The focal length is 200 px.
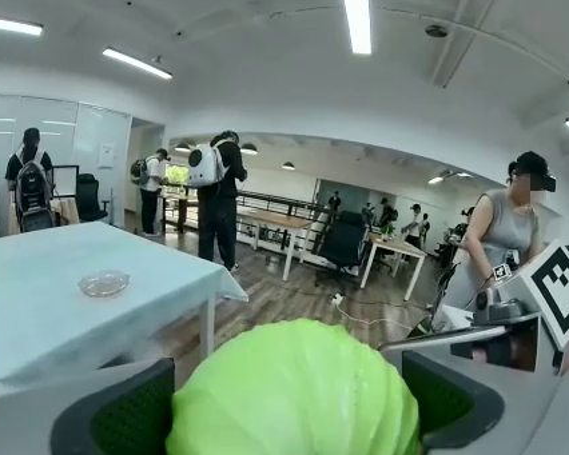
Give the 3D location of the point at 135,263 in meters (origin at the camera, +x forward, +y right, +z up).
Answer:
(0.718, -0.619, -0.130)

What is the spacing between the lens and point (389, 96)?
9.525 ft

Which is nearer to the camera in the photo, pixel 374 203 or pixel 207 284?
pixel 207 284

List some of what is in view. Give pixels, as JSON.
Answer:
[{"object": "light blue cloth", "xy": [59, 324]}, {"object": "small clear glass dish", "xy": [104, 283]}, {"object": "cabbage", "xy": [295, 439]}]

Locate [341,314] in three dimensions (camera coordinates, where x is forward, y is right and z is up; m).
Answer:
(2.036, 0.634, -0.946)

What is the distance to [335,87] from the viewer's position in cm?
316.3

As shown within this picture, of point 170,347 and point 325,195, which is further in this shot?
point 325,195

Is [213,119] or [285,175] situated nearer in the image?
[213,119]

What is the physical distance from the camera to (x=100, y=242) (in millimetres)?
860

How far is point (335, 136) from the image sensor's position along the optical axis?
3.32 metres

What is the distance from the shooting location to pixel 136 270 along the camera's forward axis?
665 millimetres

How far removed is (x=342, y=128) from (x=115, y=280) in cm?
362.7

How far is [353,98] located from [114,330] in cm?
398.9

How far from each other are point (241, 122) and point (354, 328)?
13.388 feet

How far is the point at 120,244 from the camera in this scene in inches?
34.74

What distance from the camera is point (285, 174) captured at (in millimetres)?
5074

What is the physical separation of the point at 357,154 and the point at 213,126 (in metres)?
3.25

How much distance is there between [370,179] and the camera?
15.029 ft
